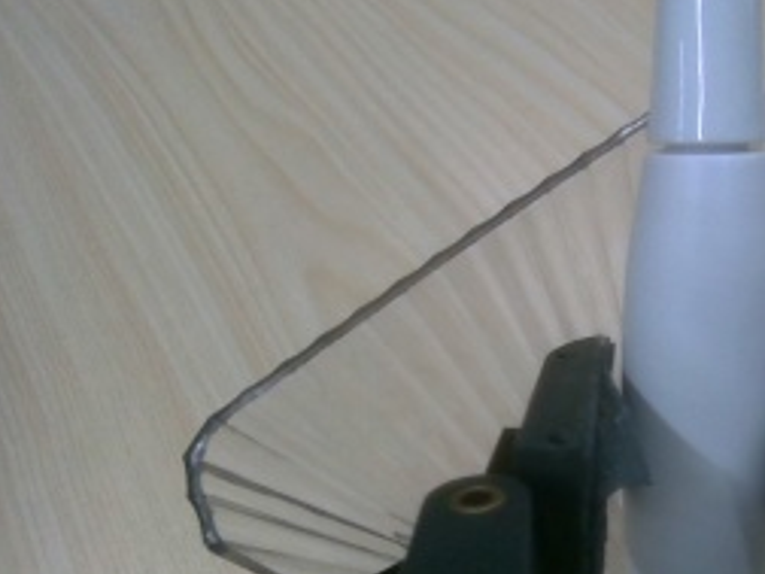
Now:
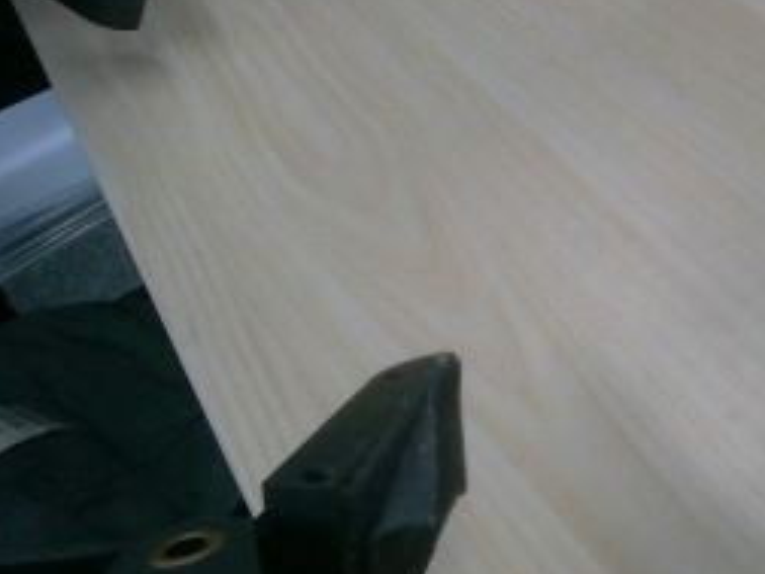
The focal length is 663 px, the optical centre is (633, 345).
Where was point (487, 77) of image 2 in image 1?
out of view
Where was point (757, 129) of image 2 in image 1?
out of view
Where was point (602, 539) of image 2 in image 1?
out of view
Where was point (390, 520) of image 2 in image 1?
on the gripper
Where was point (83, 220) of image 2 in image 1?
out of view
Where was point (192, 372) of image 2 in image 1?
out of view
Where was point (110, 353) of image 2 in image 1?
out of view
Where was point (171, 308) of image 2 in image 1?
out of view
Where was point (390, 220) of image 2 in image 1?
out of view
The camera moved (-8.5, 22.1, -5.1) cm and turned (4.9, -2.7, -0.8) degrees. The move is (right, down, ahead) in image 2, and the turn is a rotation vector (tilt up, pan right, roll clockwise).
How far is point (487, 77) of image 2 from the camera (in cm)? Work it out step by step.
Same point in image 1: out of view, so can't triangulate
Estimated depth ≈ 20.7 cm
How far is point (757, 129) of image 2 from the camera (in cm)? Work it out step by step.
Same point in image 1: out of view, so can't triangulate
Estimated depth ≈ 18.2 cm
